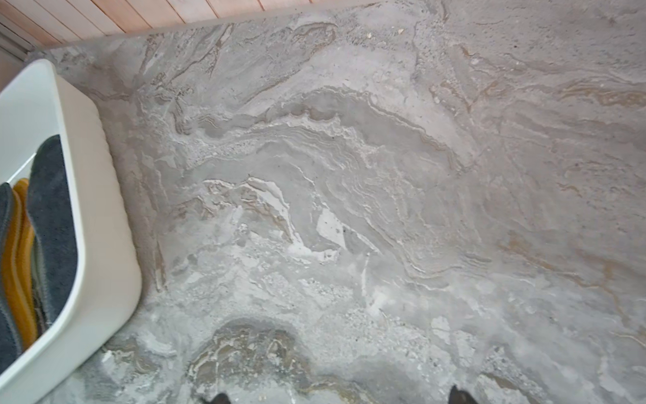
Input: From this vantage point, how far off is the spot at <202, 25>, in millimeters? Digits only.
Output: 452
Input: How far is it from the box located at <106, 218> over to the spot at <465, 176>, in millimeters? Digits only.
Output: 329
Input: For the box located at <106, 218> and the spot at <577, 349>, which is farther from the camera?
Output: box located at <106, 218>
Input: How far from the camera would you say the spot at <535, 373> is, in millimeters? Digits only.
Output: 182
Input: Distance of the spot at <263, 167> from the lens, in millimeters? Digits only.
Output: 327
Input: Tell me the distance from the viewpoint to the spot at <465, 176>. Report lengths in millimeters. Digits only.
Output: 241
